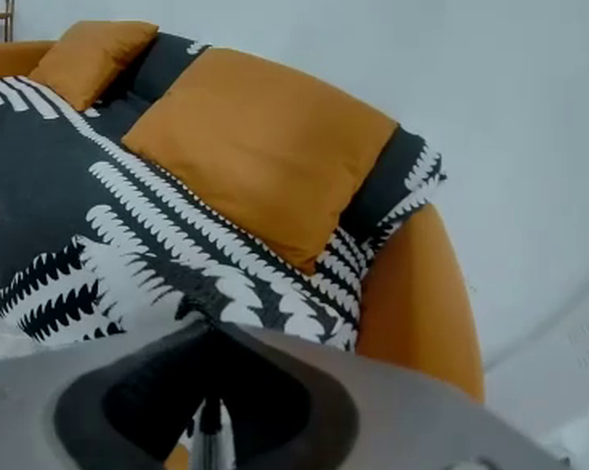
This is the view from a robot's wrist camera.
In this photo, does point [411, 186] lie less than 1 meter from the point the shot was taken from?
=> Yes.
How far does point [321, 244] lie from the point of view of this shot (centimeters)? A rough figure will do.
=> About 41 centimeters.
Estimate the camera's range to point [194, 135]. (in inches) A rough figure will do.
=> About 15 inches.
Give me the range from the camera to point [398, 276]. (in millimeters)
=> About 400 millimeters.
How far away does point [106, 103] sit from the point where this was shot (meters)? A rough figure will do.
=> About 0.50 meters.
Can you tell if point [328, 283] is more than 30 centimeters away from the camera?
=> Yes.
